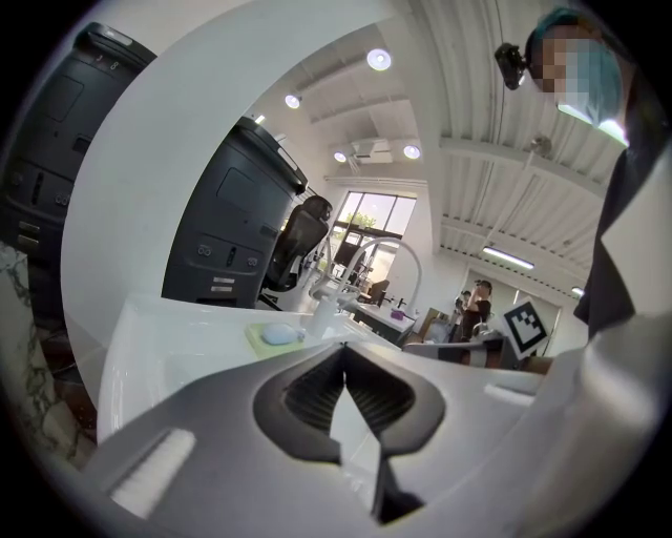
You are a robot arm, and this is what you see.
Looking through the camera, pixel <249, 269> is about 68 cm away.
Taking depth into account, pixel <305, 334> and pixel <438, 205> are 308 cm apart.
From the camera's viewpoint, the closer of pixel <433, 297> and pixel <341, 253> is pixel <341, 253>.
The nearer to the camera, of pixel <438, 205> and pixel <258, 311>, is pixel <258, 311>.
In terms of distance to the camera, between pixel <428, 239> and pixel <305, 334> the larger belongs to pixel <428, 239>.
